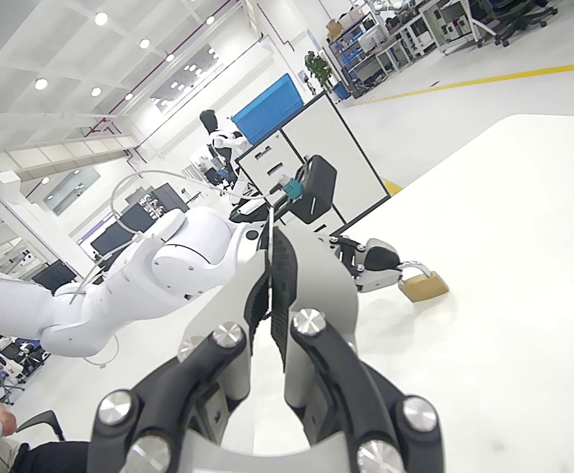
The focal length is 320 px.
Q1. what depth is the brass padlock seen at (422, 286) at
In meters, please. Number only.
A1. 0.37

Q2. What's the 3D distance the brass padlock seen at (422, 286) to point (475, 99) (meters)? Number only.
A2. 3.00

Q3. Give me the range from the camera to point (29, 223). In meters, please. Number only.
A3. 3.90

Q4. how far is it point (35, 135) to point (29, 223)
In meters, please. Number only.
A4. 1.84

